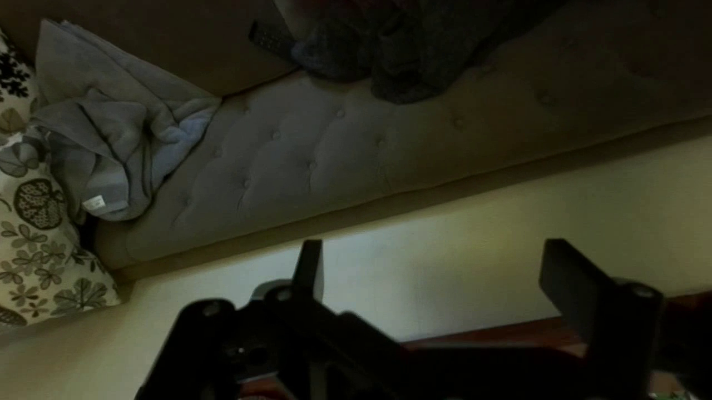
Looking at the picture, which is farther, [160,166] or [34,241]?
[160,166]

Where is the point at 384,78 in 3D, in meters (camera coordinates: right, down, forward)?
(0.050, -0.241, 0.785)

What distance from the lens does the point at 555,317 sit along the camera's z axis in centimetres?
57.2

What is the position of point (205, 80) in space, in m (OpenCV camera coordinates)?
(-0.349, -0.280, 0.929)

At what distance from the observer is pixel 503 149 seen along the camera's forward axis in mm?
767

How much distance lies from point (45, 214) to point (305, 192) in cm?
51.7

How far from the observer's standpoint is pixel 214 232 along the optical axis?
0.92 m

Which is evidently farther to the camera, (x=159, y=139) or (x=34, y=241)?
(x=159, y=139)

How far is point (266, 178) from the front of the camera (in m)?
0.89

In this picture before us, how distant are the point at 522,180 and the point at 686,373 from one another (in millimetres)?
786

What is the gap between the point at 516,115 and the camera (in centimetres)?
75.6

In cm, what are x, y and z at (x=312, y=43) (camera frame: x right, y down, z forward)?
(-9.2, -31.8, 80.9)

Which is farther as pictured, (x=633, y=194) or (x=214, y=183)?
(x=214, y=183)

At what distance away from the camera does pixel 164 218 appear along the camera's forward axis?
3.096ft

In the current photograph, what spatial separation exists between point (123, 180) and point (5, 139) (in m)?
0.21

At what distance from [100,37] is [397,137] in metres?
0.64

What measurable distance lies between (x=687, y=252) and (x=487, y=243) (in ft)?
1.04

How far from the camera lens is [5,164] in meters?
0.75

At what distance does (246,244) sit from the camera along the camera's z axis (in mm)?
983

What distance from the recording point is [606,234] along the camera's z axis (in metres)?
0.74

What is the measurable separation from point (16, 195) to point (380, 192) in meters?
0.69
